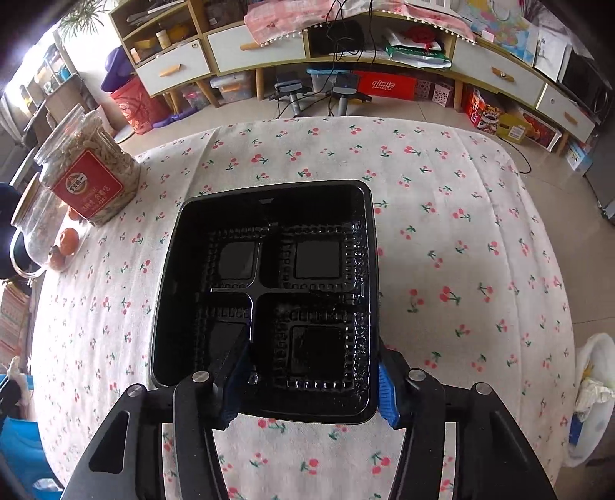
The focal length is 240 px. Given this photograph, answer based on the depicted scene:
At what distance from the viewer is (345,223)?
12.9 centimetres

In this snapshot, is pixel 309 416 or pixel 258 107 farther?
pixel 258 107

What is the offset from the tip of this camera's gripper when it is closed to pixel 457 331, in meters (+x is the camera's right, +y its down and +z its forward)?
(0.101, 0.005, 0.007)

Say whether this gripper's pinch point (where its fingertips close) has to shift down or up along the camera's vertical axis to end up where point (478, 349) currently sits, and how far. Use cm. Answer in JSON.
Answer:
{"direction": "down", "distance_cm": 1.8}

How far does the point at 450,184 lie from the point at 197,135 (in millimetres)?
294

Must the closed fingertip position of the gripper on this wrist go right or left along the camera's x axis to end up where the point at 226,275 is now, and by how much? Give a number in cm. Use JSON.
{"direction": "left", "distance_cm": 4.6}

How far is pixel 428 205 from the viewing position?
17.4 cm

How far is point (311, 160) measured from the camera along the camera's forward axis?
0.20 meters

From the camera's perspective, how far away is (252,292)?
107mm

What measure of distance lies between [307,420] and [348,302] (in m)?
0.06

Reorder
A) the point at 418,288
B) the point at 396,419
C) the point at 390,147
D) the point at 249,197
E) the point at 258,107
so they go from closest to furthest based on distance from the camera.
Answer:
the point at 396,419, the point at 249,197, the point at 418,288, the point at 390,147, the point at 258,107

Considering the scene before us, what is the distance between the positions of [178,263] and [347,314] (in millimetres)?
96

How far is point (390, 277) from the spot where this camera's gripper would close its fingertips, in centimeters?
6.9

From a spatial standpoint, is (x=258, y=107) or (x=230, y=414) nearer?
(x=230, y=414)

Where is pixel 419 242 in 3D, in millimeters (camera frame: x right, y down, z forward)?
(82, -21, 163)

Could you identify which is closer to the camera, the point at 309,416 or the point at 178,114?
the point at 309,416

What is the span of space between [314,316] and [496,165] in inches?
10.54

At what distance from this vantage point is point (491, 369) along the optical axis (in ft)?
0.40

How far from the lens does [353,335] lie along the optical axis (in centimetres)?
10.6

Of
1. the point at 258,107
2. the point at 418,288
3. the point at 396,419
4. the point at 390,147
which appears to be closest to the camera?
the point at 396,419

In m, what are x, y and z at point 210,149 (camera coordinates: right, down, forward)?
(-0.110, -0.137, 0.225)

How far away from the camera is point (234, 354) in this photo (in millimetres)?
85

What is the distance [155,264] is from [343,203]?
164 mm

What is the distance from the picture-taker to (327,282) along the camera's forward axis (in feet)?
0.38

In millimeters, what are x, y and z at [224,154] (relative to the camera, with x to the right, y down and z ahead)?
(-91, -125, 221)

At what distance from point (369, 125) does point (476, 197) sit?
0.14m

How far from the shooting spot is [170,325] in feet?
0.36
